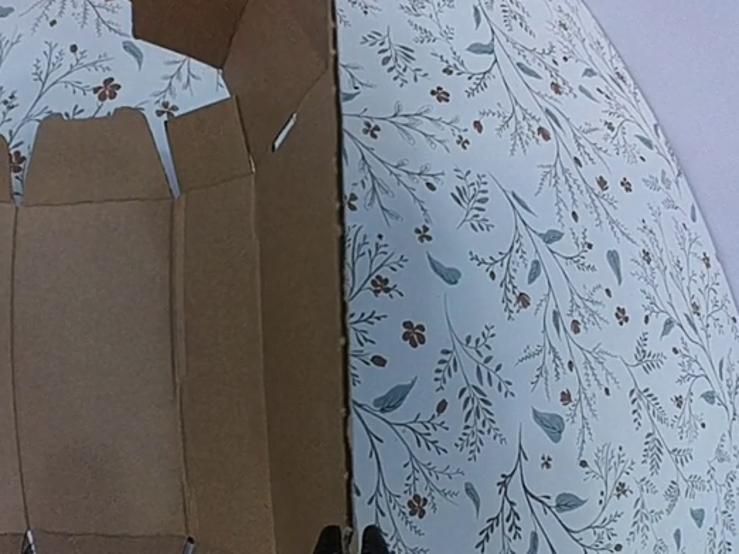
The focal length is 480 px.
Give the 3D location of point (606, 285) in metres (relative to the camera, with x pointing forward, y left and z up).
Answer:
(0.373, -0.199, -0.006)

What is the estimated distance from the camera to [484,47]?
1.354ft

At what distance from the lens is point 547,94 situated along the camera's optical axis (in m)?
0.424

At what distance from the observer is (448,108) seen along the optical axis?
36.6 centimetres

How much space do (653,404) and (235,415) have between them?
13.50 inches

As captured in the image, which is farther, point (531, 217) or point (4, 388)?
point (531, 217)

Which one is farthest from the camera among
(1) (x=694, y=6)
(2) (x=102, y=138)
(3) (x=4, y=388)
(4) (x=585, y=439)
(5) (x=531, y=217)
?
(1) (x=694, y=6)

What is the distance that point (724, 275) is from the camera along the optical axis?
46.4 centimetres

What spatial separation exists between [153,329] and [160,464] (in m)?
0.065

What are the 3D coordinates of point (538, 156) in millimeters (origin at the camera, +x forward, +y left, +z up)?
(388, -145, 103)

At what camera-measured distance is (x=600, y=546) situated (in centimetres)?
29.9

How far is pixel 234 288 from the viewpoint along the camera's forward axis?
22.3cm

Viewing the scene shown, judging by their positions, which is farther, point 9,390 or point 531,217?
point 531,217

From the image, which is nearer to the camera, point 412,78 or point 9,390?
point 9,390

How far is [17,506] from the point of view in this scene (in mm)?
168

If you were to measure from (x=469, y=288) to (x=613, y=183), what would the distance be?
220mm

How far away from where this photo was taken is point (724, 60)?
403mm

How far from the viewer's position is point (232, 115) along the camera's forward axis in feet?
0.758

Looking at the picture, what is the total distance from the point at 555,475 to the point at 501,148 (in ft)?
0.831

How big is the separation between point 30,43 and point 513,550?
48.5cm

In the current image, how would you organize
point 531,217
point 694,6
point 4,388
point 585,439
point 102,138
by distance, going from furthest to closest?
point 694,6 → point 531,217 → point 585,439 → point 102,138 → point 4,388

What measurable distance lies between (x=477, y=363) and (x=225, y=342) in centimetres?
16.4

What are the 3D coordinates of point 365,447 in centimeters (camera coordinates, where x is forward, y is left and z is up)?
(26.4, 0.1, -9.7)
